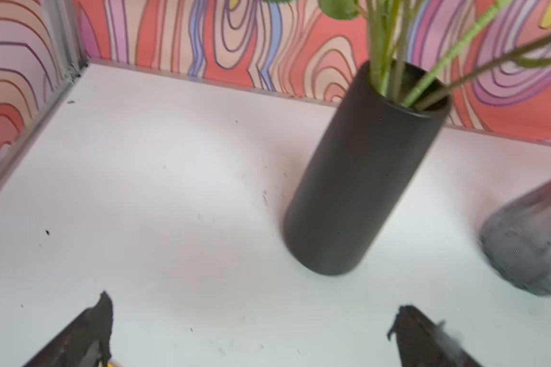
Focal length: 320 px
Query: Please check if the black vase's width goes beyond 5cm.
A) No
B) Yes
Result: B
